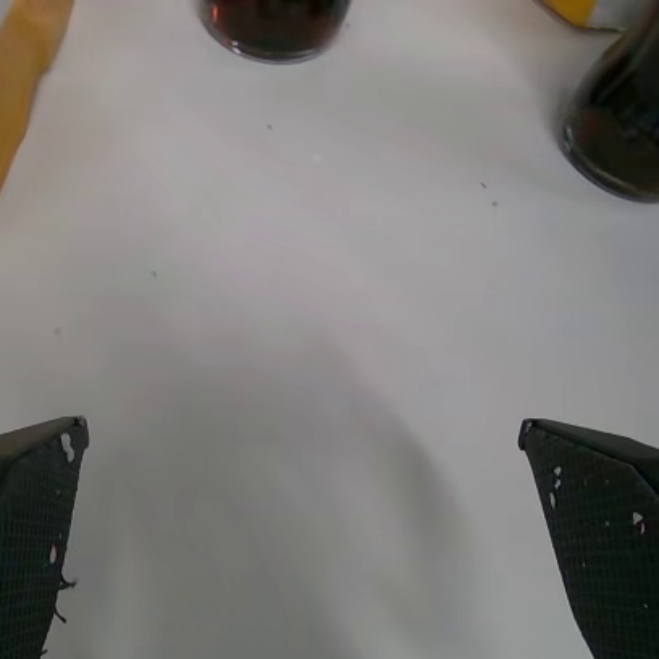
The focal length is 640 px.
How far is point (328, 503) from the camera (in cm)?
15.6
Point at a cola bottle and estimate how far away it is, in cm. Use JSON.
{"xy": [273, 31], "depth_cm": 22.3}
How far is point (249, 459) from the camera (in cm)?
15.8
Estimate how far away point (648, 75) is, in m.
0.19
